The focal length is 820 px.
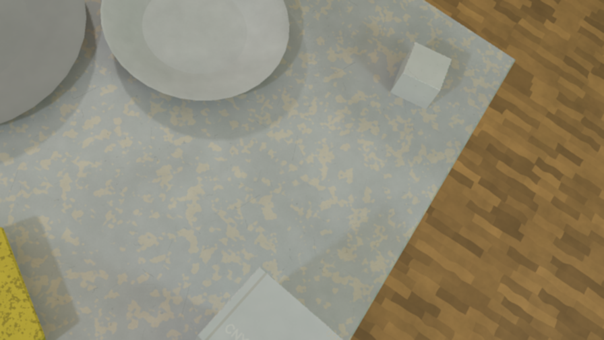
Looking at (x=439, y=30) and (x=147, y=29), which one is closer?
(x=147, y=29)

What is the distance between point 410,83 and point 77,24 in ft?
1.097

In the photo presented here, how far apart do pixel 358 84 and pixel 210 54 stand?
15.7 cm

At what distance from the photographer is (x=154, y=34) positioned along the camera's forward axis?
0.828 metres

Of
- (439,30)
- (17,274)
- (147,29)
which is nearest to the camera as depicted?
(17,274)

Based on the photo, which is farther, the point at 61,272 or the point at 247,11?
the point at 247,11

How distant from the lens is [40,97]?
75.7cm

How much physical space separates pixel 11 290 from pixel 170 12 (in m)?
0.328

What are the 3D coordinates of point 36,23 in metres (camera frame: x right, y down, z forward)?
(-0.259, -0.143, 0.802)

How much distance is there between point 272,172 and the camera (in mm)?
800

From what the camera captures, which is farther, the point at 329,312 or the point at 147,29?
the point at 147,29

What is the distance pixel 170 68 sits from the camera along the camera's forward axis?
32.11 inches

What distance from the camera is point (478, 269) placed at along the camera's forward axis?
156.9 cm

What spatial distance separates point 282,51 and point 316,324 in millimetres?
337

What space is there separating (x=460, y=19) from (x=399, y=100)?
1.002 meters

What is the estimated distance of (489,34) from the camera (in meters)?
1.803

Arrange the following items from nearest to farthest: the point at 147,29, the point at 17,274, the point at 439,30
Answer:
the point at 17,274
the point at 147,29
the point at 439,30

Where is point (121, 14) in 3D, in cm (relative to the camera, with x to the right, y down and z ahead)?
(-18.0, -15.4, 81.8)

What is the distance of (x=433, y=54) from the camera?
84.7cm

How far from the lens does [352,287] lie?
771 millimetres

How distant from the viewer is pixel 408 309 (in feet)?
4.941

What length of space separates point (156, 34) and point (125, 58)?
5.3 centimetres

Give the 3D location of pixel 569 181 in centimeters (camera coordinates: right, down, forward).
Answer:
(55.2, 2.4, 169.5)
